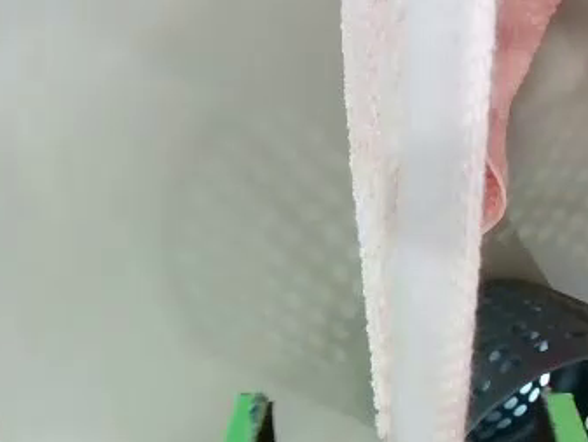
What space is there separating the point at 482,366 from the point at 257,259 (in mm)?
201

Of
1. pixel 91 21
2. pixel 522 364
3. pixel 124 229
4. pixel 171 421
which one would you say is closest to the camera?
pixel 522 364

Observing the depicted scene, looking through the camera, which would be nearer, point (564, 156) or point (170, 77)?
point (170, 77)

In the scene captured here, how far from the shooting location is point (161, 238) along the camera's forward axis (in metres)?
0.49

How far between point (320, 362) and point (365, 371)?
0.04m

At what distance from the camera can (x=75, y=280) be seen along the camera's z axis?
490 mm

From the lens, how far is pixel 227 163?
0.48m

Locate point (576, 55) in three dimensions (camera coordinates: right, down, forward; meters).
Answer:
(0.236, -0.145, 0.488)

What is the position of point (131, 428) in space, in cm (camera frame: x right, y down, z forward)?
(-14.7, 18.0, 52.6)

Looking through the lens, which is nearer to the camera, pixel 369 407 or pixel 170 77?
pixel 170 77

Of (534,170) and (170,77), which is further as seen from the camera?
(534,170)

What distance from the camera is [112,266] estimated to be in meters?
0.49

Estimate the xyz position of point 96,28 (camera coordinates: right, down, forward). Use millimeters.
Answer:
(-151, -144, 447)

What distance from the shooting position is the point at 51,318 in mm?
495

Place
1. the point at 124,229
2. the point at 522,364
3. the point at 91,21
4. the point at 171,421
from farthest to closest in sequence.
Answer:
1. the point at 171,421
2. the point at 124,229
3. the point at 91,21
4. the point at 522,364

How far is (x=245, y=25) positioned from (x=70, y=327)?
0.28m

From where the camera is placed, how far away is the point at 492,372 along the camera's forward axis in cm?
36.4

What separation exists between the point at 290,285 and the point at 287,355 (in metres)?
0.06

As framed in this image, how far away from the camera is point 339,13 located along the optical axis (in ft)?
1.52

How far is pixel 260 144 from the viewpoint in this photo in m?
0.48

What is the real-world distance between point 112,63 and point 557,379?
48.4cm

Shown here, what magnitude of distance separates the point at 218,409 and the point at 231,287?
0.372 feet

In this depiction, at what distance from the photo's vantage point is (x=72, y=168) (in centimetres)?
47.0
